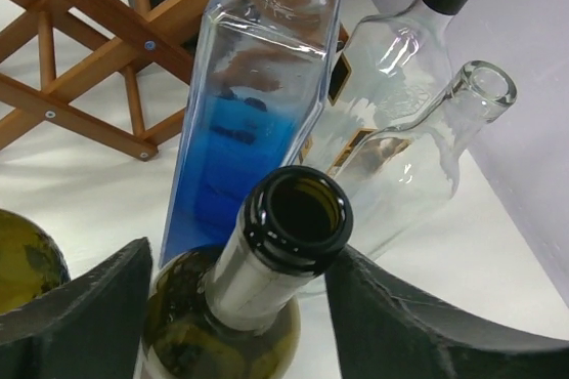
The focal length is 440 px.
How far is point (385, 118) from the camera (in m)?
0.34
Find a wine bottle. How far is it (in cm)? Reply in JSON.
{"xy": [269, 24], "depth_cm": 16.8}
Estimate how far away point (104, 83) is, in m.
0.48
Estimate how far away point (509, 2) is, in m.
0.50
